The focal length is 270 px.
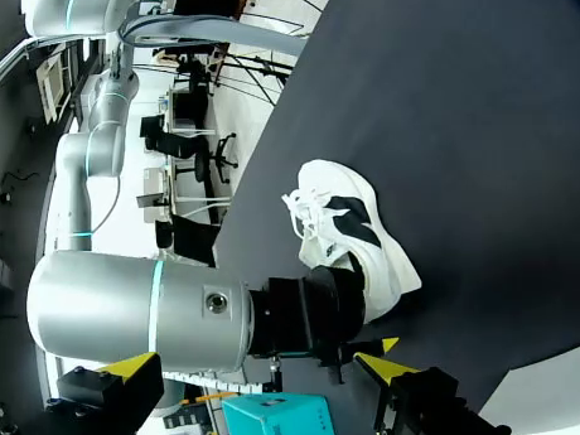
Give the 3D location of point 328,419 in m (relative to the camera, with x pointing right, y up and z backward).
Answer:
(0.099, -0.427, -0.451)

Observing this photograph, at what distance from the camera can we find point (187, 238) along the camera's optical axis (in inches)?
87.99

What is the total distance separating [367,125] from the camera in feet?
1.306

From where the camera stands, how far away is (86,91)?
363.6 cm

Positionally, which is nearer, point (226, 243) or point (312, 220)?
point (312, 220)

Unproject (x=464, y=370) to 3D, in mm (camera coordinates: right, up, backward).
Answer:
(227, -174, -238)

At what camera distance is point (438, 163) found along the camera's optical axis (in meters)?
0.295

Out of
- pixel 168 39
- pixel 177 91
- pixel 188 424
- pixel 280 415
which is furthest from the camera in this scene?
pixel 177 91

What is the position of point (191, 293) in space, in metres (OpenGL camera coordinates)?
(-0.074, -0.056, -0.183)

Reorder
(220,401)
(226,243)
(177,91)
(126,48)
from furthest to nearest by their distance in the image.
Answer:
1. (177,91)
2. (220,401)
3. (226,243)
4. (126,48)

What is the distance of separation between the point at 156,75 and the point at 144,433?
5.814 meters

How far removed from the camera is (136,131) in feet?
13.694

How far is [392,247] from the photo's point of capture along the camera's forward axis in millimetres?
347

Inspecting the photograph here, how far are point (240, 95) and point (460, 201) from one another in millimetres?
3294

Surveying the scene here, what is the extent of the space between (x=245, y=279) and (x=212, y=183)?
3.561 metres

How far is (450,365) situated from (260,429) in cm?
75.1

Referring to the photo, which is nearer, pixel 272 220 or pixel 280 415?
pixel 280 415

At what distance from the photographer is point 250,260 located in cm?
84.5

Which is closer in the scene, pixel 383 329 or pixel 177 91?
pixel 383 329

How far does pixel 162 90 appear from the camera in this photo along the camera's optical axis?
4.432 m

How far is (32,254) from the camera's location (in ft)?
6.856

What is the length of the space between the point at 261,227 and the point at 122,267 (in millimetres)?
583

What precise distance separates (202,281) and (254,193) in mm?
611
